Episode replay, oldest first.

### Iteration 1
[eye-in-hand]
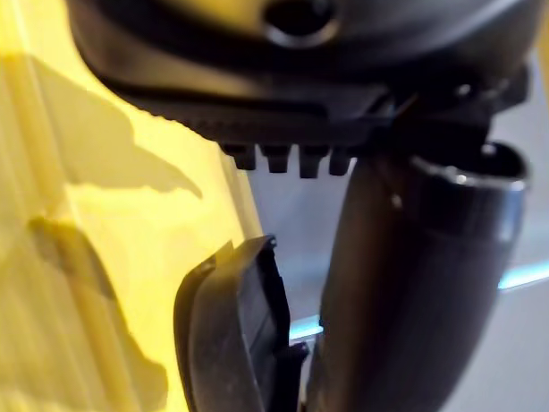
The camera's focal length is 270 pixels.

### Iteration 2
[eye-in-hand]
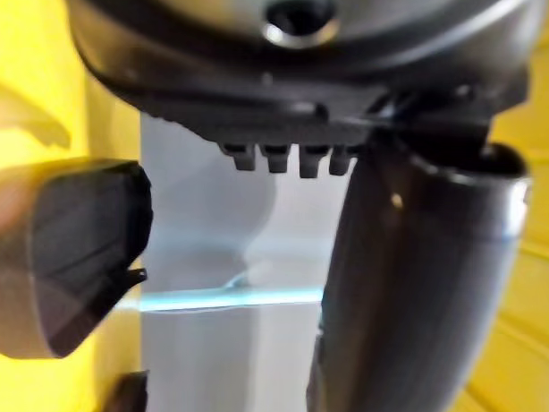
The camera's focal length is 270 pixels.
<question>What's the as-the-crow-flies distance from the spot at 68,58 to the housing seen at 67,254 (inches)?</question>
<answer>It's about 7.5 in.</answer>
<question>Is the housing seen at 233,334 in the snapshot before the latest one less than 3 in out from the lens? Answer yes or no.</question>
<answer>no</answer>
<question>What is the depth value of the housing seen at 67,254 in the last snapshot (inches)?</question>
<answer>7.8 in.</answer>
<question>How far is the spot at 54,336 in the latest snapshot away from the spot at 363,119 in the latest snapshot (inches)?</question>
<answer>Just about 8.7 in.</answer>
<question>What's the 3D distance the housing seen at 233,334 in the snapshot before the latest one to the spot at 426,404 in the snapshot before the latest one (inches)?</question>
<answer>That's roughly 4.3 in.</answer>
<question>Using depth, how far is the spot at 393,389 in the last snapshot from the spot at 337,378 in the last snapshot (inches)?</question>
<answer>Roughly 0.6 in.</answer>
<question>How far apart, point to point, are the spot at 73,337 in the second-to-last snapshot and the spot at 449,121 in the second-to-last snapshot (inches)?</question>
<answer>Roughly 5.5 in in a straight line.</answer>
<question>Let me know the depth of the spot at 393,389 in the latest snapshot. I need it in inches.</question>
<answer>About 2.2 in.</answer>
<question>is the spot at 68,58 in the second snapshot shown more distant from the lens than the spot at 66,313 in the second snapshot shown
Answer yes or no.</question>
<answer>yes</answer>
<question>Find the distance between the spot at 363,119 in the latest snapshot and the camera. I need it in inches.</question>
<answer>Maybe 2.1 in.</answer>
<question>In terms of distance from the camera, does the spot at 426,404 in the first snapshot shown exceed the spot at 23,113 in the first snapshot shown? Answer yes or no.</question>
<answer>no</answer>
